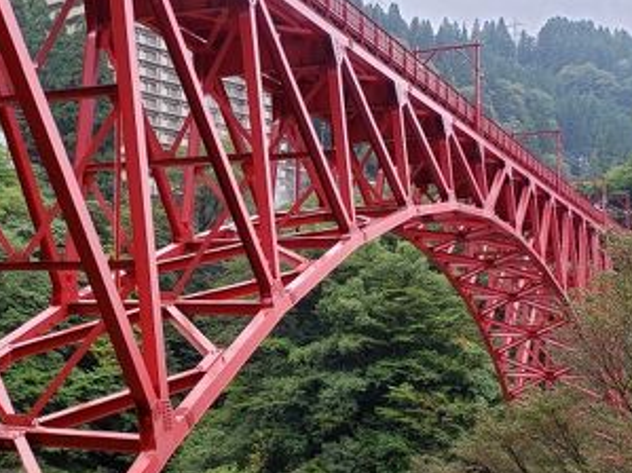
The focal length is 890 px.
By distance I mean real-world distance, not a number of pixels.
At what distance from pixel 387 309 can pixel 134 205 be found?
66.9ft

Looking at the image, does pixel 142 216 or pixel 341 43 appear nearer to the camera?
pixel 142 216

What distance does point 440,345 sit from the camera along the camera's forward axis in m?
26.4

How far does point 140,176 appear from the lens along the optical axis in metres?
6.14

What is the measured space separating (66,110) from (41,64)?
40723mm

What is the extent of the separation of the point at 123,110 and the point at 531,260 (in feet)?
53.4

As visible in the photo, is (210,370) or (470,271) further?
(470,271)

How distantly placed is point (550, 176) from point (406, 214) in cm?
1116

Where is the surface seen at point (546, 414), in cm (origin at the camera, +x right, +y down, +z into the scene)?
(269, 213, 1089)

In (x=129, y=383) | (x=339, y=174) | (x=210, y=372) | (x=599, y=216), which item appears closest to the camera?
(x=129, y=383)

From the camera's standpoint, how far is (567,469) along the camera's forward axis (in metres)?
10.4

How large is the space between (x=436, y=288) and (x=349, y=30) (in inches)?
623

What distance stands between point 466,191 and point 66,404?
46.6 ft

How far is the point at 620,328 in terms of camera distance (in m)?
10.9

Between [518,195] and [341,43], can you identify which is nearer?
[341,43]

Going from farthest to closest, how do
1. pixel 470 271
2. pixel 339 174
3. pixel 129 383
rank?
pixel 470 271
pixel 339 174
pixel 129 383

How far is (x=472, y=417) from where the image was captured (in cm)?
2327

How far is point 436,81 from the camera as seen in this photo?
15409 millimetres

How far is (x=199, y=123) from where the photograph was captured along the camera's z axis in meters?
7.45

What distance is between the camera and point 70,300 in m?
9.11

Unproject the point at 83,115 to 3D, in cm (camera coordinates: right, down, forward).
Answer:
(-228, -119, 858)

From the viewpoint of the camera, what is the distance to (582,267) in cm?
2624

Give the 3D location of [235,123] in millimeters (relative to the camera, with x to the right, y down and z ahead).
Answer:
(-871, -1198, 9538)
